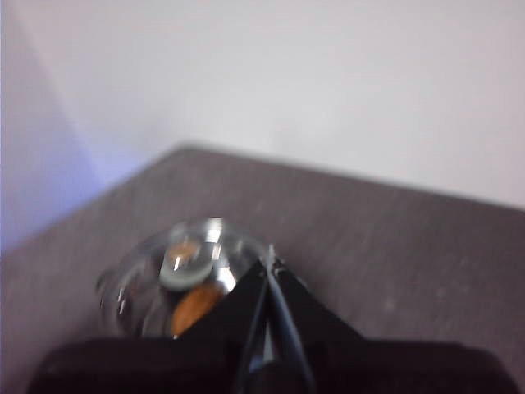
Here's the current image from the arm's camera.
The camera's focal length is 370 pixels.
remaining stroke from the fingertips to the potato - 300 mm
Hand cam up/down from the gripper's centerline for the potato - down
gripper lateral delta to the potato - left by 99 mm
